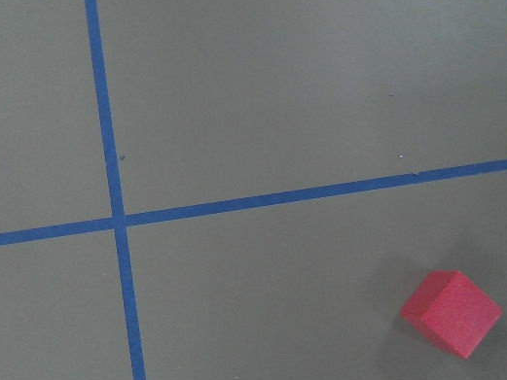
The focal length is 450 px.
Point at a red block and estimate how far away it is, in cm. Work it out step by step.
Position in the image: (448, 309)
Edges: (419, 286), (483, 337)
Size in pixels = sqrt((483 - 419)^2 + (337 - 286)^2) = 82 px
Physical size: about 6.4 cm
Distance = focal length * physical size / size in pixels = 450 * 6.4 / 82 = 35.1 cm
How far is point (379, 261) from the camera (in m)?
0.406
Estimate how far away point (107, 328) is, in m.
0.379
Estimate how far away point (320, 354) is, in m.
0.394
